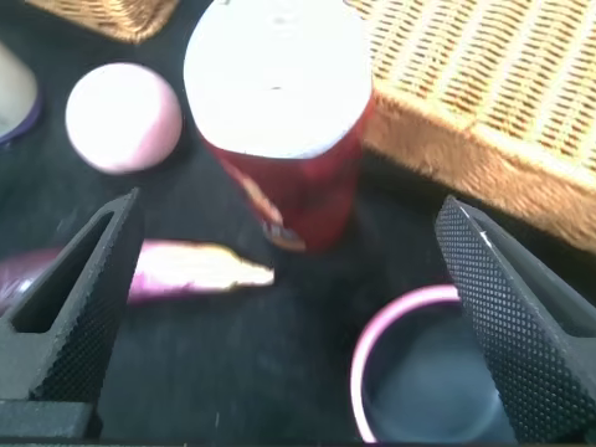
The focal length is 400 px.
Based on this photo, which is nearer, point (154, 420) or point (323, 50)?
point (323, 50)

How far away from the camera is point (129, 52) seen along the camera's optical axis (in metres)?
0.283

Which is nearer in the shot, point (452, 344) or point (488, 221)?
point (488, 221)

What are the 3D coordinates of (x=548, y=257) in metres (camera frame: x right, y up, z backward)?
(0.136, -0.019, -0.233)

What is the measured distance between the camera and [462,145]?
0.195 m

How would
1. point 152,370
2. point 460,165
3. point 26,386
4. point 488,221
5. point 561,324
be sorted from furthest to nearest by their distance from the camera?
point 152,370 > point 460,165 > point 488,221 > point 561,324 > point 26,386

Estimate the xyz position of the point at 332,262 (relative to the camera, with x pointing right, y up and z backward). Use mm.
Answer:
(19, -23, -241)

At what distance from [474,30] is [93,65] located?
26.0 centimetres

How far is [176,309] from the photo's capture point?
0.243 meters

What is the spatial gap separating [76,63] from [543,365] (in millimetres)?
328

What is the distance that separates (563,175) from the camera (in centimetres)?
17.7

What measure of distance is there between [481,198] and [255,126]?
0.176m

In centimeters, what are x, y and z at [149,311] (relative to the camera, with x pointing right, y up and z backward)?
(-9.3, -5.5, -24.4)

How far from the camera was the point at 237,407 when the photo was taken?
0.750 feet

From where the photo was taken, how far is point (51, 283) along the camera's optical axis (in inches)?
3.24

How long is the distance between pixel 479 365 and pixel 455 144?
0.120m

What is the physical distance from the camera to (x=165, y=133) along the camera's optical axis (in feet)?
0.778

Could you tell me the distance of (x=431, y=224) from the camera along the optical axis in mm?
242

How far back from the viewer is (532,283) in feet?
0.313

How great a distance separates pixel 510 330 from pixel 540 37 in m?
0.235

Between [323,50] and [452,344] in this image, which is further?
[452,344]

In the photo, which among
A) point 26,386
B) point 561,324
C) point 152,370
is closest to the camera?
point 26,386
